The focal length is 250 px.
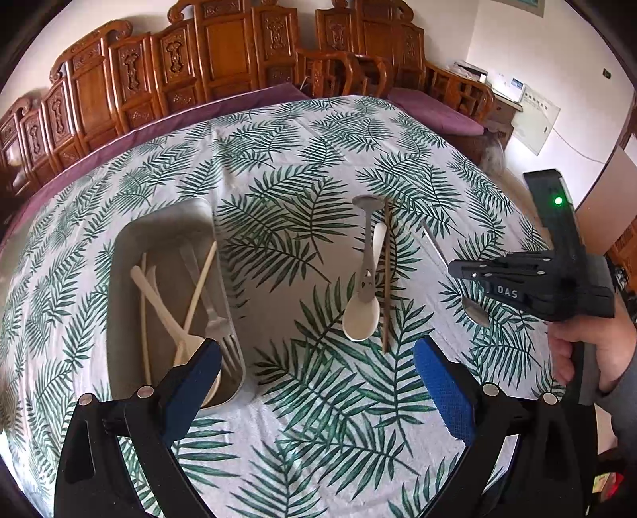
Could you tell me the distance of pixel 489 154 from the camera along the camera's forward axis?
3.962 feet

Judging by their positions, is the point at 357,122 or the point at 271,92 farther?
the point at 271,92

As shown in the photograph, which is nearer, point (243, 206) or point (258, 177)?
point (243, 206)

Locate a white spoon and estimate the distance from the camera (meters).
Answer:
[360,319], 0.211 meters

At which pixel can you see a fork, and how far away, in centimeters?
(219, 327), 21.4 centimeters

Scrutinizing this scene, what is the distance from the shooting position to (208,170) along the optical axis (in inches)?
13.69

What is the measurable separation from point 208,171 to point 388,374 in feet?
1.25

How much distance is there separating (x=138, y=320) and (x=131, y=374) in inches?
2.61

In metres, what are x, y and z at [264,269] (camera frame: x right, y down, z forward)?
(-0.056, -0.002, 0.252)

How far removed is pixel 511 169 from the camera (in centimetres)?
125.3

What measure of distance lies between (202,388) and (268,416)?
0.366 feet

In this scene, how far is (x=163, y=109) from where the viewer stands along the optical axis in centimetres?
79.0

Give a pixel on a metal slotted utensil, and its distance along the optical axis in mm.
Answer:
(366, 259), 264 mm

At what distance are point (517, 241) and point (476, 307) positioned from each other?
0.19 meters

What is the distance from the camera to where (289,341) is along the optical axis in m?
0.21

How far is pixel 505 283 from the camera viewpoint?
14.3cm

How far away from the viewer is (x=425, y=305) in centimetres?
23.8

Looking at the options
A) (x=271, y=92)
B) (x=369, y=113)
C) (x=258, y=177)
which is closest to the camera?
(x=258, y=177)

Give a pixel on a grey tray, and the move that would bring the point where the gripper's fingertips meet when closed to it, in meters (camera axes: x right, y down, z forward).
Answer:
[120,287], offset (-0.200, -0.018, 0.057)

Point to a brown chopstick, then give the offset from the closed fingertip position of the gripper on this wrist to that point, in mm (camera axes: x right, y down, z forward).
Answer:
(386,279), offset (71, -26, 117)

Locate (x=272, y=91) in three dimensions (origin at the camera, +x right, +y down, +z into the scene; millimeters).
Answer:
(-203, -805, 869)

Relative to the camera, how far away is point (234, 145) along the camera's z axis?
394mm
